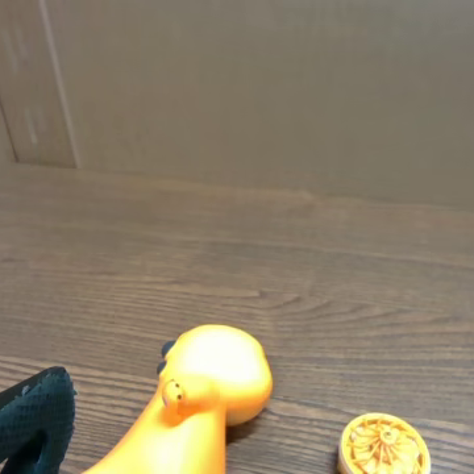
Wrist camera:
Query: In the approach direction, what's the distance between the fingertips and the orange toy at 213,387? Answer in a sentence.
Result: Moving straight along its axis, the tool tip reaches the level of the orange toy at 213,387 after 10.1 centimetres.
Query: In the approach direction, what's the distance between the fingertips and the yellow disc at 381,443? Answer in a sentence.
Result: Moving straight along its axis, the tool tip reaches the level of the yellow disc at 381,443 after 10.0 centimetres.
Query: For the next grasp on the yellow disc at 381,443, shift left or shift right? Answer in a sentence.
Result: The yellow disc at 381,443 lies to the gripper's right.
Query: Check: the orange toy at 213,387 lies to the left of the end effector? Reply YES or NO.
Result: YES
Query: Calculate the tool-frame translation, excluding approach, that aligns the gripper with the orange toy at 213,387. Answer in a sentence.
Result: The alignment correction needed for the orange toy at 213,387 in gripper coordinates is 3.8 centimetres left and 10.2 centimetres down.
